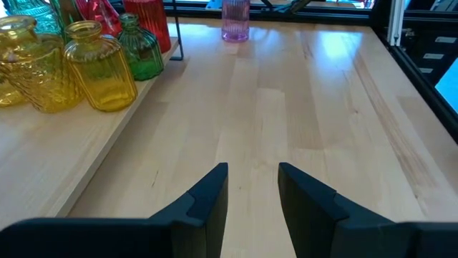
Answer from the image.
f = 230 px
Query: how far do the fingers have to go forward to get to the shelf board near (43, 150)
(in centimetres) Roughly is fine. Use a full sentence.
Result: Ignoring sideways offset, the shelf board near (43, 150) is ahead of the fingertips along the approach axis by 13 cm.
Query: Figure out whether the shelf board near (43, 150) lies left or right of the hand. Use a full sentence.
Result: Aligning the TCP with the shelf board near (43, 150) requires a shift to the left.
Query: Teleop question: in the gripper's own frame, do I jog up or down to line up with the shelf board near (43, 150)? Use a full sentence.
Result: In the end effector's frame, pointing straight at the shelf board near (43, 150) requires the gripper to move down.
